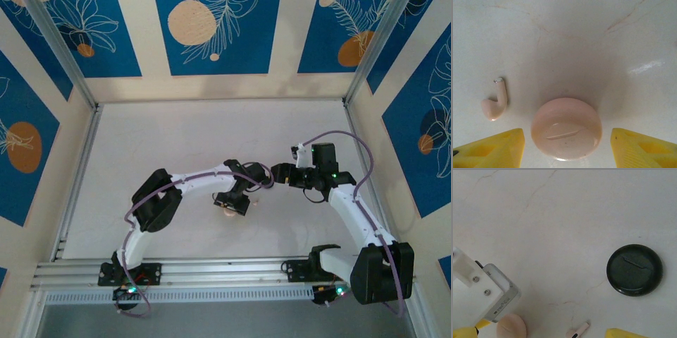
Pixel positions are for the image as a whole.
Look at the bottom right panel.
Is the black charging case near (x=634, y=270) on the gripper's right or left side?
right
